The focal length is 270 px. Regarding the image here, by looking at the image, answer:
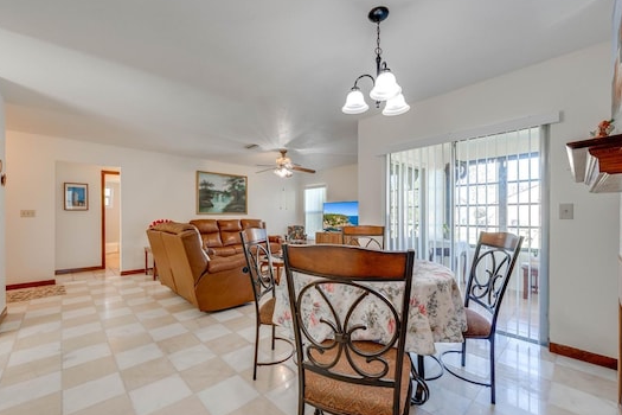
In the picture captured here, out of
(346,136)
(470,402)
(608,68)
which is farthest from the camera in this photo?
(346,136)

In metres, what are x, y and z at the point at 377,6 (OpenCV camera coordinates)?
(0.38, -1.20, 1.67)

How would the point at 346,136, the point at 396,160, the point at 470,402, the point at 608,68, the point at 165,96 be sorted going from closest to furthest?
the point at 470,402, the point at 608,68, the point at 165,96, the point at 396,160, the point at 346,136

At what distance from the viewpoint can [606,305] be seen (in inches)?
83.9

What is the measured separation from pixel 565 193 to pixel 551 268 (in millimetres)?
622

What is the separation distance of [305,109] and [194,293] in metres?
2.49

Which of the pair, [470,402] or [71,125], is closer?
[470,402]

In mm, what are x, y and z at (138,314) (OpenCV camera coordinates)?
(-1975, 1218, 2851)

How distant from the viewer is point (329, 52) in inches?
83.9

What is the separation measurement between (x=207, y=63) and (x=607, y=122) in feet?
8.63

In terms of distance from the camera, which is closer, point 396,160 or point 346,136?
point 396,160

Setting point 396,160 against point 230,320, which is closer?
point 230,320

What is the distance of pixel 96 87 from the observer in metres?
2.55

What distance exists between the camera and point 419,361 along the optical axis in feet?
5.49

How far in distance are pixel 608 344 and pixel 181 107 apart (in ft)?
14.5

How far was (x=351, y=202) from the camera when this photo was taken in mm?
6273

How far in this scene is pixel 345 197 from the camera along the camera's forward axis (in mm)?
6722

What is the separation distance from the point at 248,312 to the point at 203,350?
38.0 inches

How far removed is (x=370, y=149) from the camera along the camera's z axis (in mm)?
3620

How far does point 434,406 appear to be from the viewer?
1581 mm

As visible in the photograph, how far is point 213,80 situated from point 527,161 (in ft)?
9.60

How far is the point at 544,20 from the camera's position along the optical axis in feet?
6.26

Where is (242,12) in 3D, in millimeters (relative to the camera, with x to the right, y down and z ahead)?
(-441, -1208, 1675)
